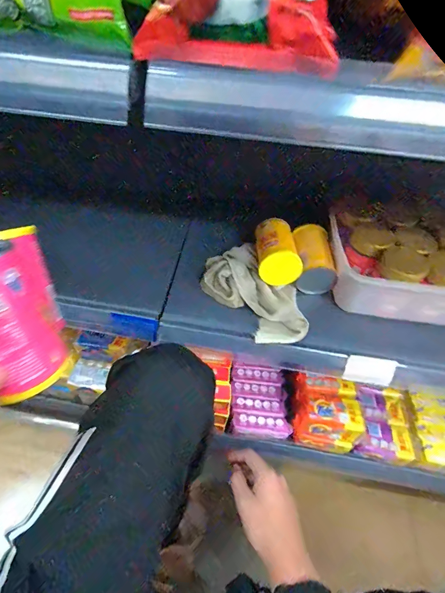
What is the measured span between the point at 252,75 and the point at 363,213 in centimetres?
40.0

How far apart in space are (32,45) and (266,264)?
39.6 centimetres

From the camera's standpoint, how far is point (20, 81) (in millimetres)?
252

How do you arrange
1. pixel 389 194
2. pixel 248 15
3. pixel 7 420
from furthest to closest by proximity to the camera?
pixel 7 420 → pixel 389 194 → pixel 248 15

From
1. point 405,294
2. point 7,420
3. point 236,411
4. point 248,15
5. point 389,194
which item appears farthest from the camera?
point 7,420

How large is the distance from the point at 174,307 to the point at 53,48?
14.76 inches

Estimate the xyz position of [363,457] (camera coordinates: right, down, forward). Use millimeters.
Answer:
(297, 342, 746)

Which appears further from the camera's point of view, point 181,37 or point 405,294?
point 405,294

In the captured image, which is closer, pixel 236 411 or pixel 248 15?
pixel 248 15

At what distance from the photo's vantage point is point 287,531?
0.38 metres

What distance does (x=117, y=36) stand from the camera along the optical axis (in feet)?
0.78

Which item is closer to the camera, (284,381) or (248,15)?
(248,15)

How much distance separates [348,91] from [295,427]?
634 mm

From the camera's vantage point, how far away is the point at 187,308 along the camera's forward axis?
55.2 cm

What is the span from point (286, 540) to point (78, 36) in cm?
52.5

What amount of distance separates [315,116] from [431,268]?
0.37 metres

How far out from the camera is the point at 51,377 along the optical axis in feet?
0.84

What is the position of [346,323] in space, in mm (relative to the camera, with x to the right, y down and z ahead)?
(216, 44, 599)

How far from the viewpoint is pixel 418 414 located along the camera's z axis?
2.542ft

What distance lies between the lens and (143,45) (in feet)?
0.78

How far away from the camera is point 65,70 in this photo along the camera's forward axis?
9.82 inches

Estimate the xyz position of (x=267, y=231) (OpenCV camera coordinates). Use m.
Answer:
(0.078, -0.119, 0.586)

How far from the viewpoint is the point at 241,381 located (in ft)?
2.50
